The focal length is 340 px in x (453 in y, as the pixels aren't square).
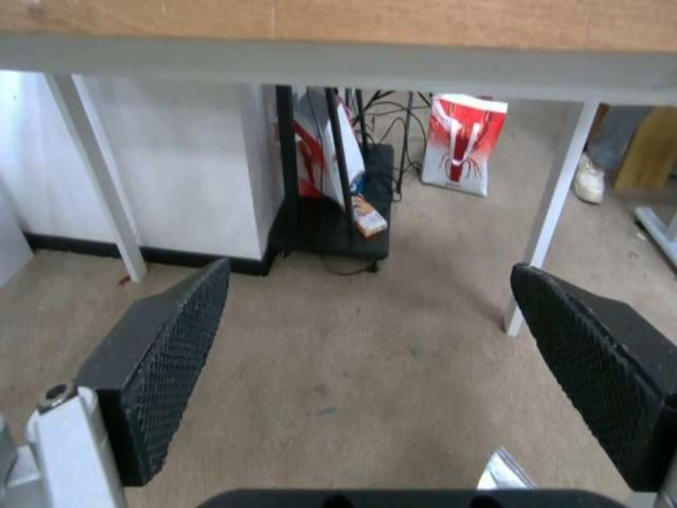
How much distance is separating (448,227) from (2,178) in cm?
160.9

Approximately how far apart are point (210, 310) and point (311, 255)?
1.159m

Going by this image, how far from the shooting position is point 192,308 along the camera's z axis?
0.091 meters

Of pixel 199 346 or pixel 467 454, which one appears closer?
pixel 199 346

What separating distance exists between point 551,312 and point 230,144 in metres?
0.990

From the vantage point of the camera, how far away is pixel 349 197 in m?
1.144

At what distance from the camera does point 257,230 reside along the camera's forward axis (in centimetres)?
110.9

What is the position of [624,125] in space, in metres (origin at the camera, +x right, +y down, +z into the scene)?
(1.157, -0.397, 1.379)

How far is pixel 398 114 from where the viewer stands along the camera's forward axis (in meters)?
2.061

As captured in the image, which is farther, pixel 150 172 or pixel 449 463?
pixel 150 172

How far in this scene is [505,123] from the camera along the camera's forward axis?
2049 mm

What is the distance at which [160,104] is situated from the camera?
0.952 metres

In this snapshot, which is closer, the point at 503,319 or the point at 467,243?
the point at 503,319

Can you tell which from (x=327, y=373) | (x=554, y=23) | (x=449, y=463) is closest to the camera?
(x=554, y=23)

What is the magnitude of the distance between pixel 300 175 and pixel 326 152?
25.0 cm

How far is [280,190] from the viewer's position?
1.304 metres

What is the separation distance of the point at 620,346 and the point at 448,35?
137 millimetres

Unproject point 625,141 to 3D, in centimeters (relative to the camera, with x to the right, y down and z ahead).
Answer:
(118.8, -35.7, 140.9)

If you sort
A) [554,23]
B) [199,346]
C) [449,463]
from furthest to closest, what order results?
[449,463] > [554,23] > [199,346]

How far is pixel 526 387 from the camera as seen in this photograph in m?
0.895

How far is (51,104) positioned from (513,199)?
1.703 meters

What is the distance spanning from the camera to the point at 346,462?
78.0 cm

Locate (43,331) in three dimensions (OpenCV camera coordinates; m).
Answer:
(-0.906, 0.173, 1.037)
